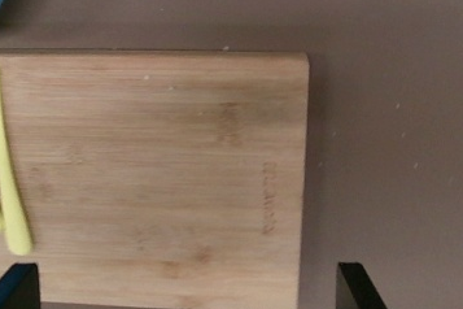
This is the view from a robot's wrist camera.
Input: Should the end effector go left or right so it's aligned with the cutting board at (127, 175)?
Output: left
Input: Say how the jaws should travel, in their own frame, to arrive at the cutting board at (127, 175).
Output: 6.4 cm left / 3.2 cm down / 23.4 cm forward
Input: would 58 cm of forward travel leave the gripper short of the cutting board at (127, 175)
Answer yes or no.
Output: No
